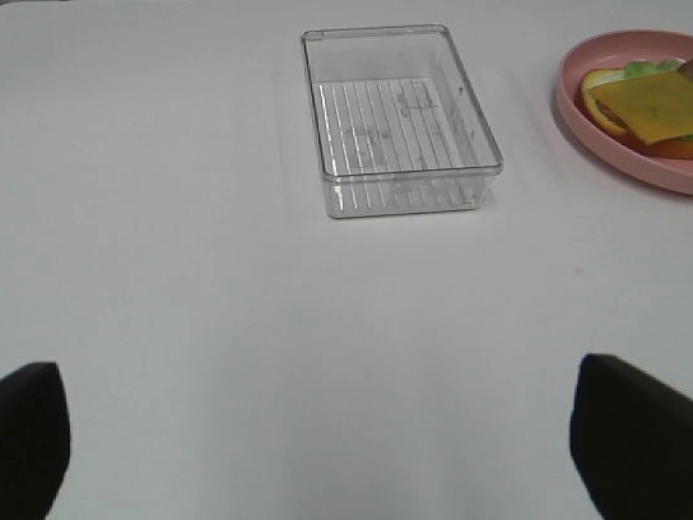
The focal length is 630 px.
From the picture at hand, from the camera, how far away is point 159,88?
57.3 cm

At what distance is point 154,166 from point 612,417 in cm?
45.9

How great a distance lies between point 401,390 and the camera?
397mm

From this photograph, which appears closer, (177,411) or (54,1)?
(177,411)

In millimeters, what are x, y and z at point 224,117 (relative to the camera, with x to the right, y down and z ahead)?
(-108, -127, 552)

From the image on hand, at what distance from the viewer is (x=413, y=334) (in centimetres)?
42.3

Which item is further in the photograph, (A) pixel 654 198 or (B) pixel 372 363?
(A) pixel 654 198

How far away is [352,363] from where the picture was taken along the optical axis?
407 millimetres

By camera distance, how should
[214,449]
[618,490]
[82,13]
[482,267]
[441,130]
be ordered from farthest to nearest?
[82,13]
[441,130]
[482,267]
[214,449]
[618,490]

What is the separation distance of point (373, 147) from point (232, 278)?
0.18m

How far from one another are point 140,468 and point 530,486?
220 mm

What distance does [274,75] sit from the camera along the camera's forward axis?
1.947 feet

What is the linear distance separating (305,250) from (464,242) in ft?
0.39

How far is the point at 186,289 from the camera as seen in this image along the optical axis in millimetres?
435

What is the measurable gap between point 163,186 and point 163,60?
0.17 m

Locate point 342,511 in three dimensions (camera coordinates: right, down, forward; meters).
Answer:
(-0.003, 0.137, 0.350)

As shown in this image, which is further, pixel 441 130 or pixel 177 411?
pixel 441 130

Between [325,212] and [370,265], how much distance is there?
61 mm

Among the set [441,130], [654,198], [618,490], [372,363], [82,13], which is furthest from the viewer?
[82,13]

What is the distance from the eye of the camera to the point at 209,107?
56.0cm

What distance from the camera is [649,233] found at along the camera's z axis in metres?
0.49

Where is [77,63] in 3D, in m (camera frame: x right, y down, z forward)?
(-0.259, -0.189, 0.591)

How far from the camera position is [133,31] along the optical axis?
628 millimetres
